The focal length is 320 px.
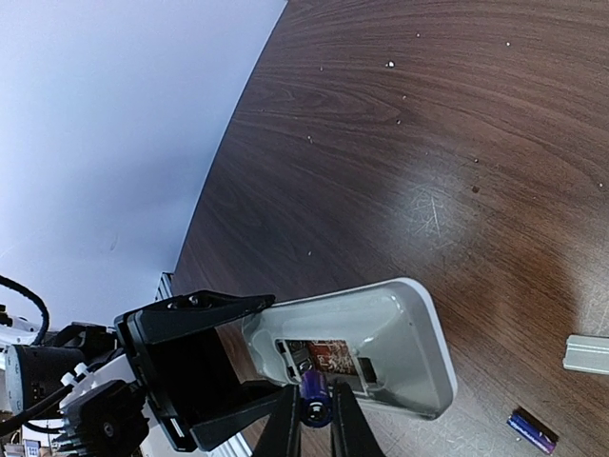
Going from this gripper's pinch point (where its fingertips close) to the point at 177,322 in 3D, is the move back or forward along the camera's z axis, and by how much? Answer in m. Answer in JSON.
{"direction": "forward", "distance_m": 0.074}

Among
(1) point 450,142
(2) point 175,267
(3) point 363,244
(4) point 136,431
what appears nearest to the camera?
(4) point 136,431

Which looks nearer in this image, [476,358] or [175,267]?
[476,358]

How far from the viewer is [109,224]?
60.1 cm

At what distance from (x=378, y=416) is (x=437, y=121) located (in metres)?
0.278

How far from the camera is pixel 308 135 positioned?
0.412m

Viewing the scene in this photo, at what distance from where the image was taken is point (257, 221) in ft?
1.512

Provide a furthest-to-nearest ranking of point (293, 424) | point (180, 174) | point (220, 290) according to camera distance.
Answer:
point (180, 174) → point (220, 290) → point (293, 424)

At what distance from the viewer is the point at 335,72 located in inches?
15.70

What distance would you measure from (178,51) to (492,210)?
0.613 m

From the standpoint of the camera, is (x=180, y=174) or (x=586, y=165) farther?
(x=180, y=174)

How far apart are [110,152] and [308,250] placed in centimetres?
46.4

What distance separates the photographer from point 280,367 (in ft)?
0.485

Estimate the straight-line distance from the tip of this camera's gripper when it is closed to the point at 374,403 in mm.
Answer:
21

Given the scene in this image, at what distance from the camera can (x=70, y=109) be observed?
0.466 m

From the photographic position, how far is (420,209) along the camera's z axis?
274 millimetres

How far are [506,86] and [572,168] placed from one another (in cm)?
9.4

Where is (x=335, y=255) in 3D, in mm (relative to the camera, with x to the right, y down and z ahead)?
(27, 30, 337)

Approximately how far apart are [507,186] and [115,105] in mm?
638

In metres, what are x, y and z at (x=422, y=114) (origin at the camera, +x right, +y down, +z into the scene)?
(0.109, -0.109, 0.288)

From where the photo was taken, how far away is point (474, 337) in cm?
21.5

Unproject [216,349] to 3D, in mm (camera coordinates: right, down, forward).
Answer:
(-66, 88, 213)

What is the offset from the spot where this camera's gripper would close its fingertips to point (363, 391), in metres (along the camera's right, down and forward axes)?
(0.017, 0.002, 0.008)

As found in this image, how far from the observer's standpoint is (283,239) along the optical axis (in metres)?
0.409

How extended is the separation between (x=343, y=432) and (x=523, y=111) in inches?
10.40

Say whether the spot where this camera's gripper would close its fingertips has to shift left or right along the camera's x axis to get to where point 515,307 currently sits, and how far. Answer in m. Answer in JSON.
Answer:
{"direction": "right", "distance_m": 0.148}

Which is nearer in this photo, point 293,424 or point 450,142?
point 293,424
